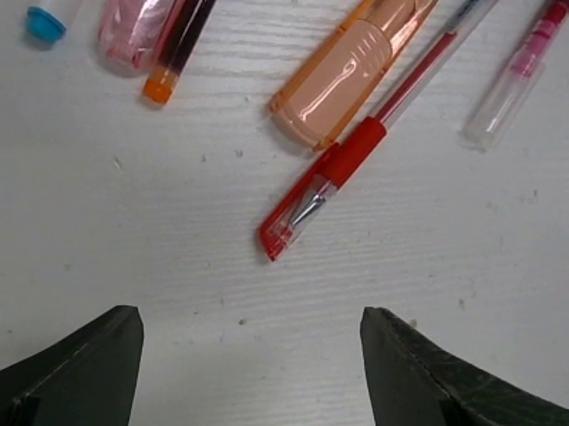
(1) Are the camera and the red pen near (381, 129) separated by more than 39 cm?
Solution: No
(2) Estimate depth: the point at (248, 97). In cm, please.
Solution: Approximately 20.7 cm
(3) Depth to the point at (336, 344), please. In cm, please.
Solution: Approximately 21.7 cm
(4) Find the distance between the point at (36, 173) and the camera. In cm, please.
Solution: Approximately 18.7 cm
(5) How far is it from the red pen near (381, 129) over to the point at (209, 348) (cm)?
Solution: Approximately 10.4 cm
